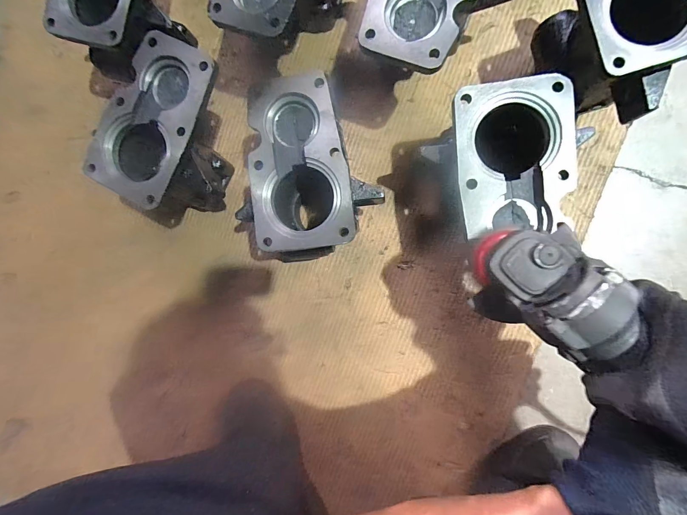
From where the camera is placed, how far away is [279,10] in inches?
13.50

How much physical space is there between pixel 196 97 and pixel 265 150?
10.1cm

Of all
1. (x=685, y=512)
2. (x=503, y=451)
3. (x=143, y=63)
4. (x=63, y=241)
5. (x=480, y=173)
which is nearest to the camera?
(x=685, y=512)

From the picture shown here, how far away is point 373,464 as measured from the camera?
0.480m

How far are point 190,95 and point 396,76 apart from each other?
27.5 centimetres

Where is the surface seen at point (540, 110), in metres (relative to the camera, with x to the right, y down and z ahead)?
(0.194, -0.144, 0.313)

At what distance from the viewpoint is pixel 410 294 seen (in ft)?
1.510

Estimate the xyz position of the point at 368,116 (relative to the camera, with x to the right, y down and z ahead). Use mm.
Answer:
(37, -205, 465)

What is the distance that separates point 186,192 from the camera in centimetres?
39.8

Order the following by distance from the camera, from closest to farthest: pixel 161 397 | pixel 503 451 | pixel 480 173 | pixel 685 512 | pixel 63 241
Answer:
pixel 685 512 → pixel 480 173 → pixel 503 451 → pixel 161 397 → pixel 63 241

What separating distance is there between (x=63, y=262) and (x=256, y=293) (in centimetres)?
60.8

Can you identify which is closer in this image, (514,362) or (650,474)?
(650,474)

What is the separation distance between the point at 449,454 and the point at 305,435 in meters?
0.213

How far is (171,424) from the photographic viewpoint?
0.508m

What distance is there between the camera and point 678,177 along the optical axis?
41.8cm

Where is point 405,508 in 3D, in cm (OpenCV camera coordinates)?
(5.0, 20.3, 25.8)

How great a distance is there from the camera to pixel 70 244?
0.739 meters

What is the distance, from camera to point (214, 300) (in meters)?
0.498

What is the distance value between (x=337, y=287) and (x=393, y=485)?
12.23 inches

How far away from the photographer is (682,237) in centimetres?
41.0

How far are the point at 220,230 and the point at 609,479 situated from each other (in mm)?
498

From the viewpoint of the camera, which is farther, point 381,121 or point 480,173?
point 381,121

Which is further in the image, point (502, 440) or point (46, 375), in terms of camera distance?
point (46, 375)
